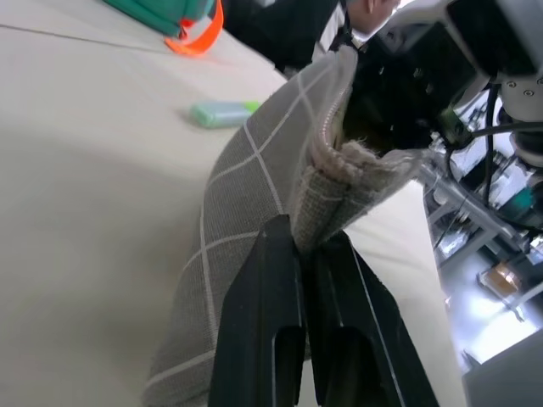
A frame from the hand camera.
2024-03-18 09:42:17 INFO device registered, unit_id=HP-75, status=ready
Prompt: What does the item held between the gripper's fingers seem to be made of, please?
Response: Woven fabric

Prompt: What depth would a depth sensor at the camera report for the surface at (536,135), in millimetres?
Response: ~260 mm

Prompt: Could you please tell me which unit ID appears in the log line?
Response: The unit ID in the log line is HP-75.

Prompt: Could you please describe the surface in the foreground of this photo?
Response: It is a plain, pale tabletop with an off-white colour.

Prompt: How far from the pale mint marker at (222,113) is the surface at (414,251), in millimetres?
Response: ~250 mm

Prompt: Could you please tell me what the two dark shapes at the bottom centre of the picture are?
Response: Black gripper fingers

